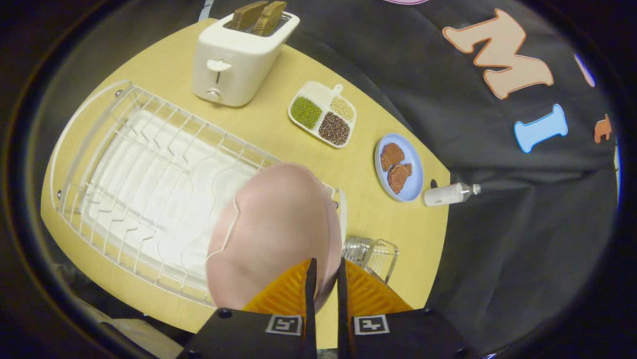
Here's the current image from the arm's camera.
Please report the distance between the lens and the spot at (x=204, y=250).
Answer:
27.3 cm
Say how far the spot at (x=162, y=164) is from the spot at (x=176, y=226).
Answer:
12.6 cm
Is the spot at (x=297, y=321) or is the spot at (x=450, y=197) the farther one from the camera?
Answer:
The spot at (x=450, y=197)
